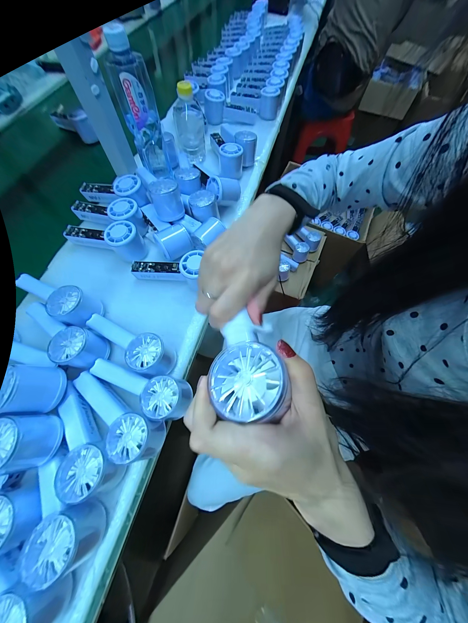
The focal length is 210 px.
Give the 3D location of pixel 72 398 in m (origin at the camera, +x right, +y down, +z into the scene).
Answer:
(-0.229, 0.123, 0.295)

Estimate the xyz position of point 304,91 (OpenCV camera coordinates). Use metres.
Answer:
(0.350, -1.096, 1.008)

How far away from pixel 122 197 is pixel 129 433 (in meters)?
0.42

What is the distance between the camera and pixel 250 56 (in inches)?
26.22

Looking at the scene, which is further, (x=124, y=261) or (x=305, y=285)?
(x=305, y=285)

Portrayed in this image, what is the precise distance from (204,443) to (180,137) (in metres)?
0.64

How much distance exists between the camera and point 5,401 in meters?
0.24

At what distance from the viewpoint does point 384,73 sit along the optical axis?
1398mm

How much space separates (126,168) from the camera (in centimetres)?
48.9

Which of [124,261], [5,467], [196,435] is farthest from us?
[124,261]

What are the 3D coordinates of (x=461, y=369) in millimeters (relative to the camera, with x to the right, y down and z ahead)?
(173, 44, 157)

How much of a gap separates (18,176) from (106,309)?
624mm

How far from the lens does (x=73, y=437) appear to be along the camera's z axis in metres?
0.27

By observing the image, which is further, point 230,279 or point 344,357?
point 344,357

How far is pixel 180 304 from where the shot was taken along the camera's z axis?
38.2 cm

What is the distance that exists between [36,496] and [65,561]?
8.1 cm

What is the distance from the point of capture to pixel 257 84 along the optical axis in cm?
62.6

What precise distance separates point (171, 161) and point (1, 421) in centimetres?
56.2

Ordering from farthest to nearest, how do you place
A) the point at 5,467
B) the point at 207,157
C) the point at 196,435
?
the point at 207,157, the point at 5,467, the point at 196,435

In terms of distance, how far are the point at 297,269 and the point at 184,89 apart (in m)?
0.59

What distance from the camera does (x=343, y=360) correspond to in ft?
1.18

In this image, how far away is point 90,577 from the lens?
0.25 meters

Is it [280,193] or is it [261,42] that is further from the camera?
[261,42]
